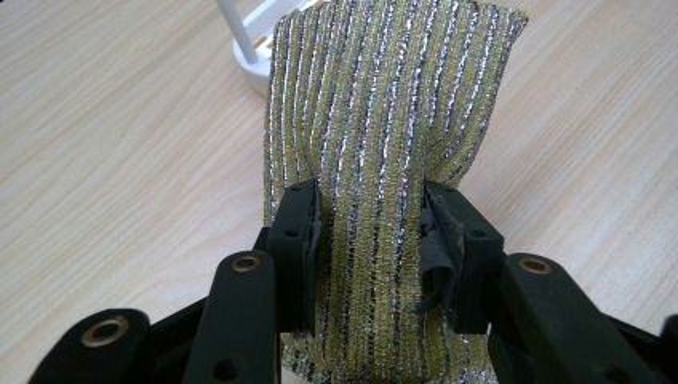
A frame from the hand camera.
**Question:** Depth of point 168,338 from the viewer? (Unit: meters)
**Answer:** ~0.066m

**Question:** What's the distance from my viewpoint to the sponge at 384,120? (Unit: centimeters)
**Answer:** ~9.5cm

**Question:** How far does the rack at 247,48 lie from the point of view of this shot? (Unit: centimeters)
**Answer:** ~19.8cm

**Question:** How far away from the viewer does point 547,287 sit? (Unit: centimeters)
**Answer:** ~6.3cm

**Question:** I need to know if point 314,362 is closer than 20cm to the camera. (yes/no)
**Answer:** yes

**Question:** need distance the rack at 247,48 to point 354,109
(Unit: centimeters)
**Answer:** ~12.9cm

